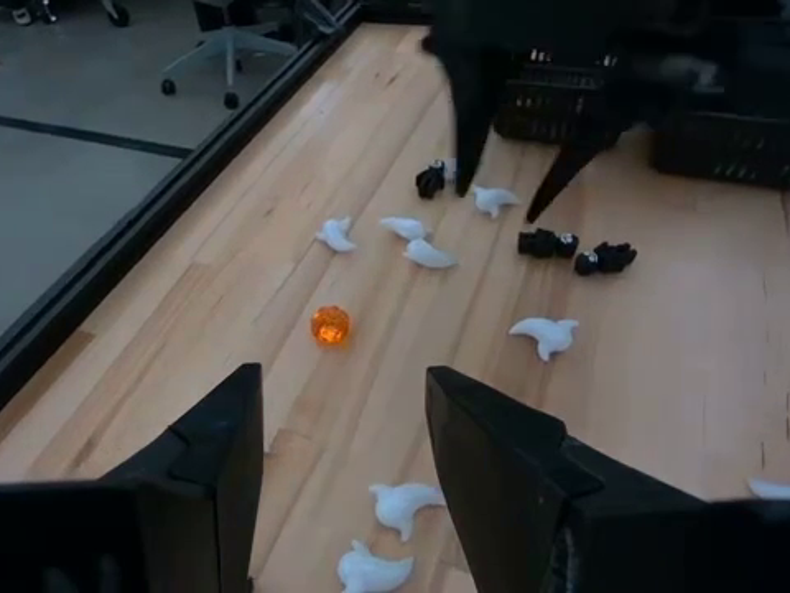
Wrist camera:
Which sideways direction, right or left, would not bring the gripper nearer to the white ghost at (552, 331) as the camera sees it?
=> left
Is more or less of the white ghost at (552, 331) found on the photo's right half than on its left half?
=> more
